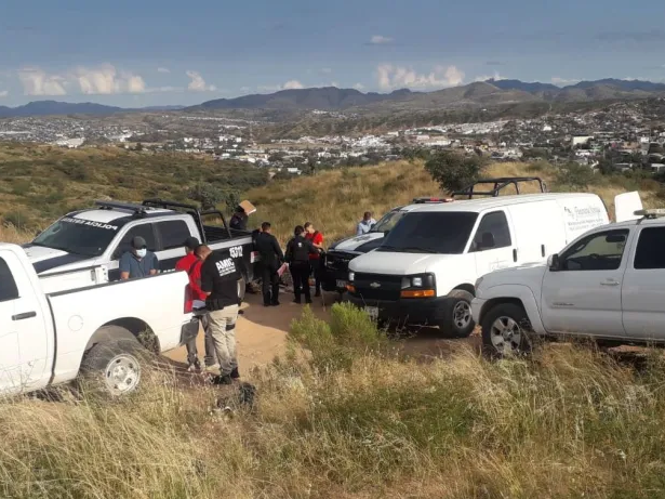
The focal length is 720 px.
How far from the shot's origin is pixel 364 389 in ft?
19.6

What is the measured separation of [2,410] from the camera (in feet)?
17.1

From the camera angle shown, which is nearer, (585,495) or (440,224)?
(585,495)

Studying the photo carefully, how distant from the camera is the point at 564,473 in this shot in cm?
457

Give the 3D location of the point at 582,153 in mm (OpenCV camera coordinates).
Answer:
(14741, -5680, 42522)

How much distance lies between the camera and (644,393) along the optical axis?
5.45 m

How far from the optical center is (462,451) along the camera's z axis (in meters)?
4.96

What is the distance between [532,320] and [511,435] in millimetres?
3353

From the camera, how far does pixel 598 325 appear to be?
763 centimetres

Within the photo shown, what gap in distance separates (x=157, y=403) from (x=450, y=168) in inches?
899

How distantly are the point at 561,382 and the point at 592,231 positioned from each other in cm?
249

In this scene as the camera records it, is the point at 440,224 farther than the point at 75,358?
Yes

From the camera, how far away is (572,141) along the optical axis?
50.3 metres

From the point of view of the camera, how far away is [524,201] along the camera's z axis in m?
11.0

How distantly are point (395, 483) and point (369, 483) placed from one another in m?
0.17

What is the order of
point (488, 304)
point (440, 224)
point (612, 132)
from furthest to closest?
point (612, 132) > point (440, 224) > point (488, 304)

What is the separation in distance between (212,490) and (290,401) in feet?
5.75

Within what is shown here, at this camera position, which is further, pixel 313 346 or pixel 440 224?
pixel 440 224

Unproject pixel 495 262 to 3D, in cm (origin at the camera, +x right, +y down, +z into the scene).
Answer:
(239, 19, 1052)

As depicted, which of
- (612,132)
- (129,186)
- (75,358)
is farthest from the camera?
(612,132)

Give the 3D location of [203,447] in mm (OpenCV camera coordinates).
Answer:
(-924, 1421, 5147)

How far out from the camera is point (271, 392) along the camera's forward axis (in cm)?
658

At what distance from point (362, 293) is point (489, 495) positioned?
6.02 meters
